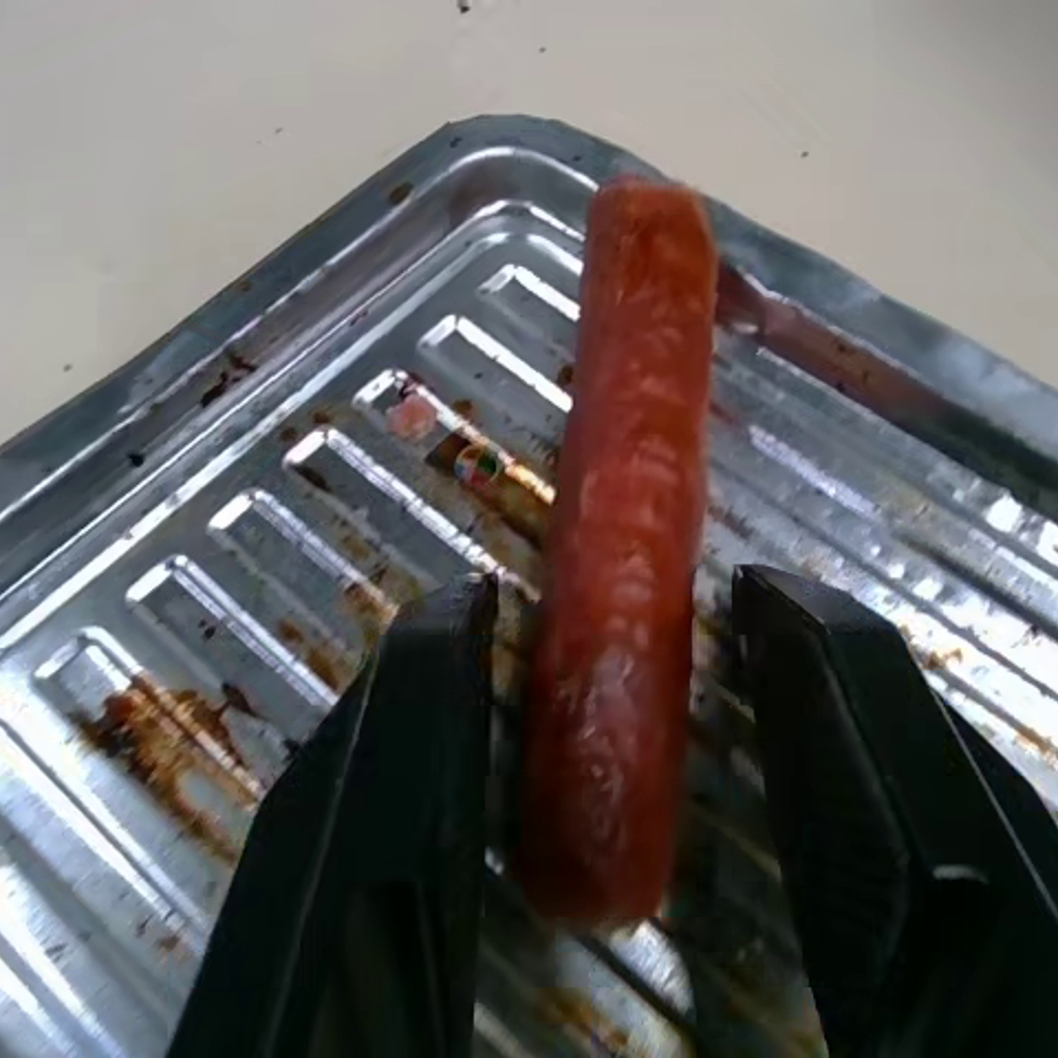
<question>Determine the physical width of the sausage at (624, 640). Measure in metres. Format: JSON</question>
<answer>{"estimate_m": 0.017}</answer>
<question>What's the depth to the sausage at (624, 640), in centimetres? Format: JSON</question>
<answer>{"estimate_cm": 8.7}</answer>
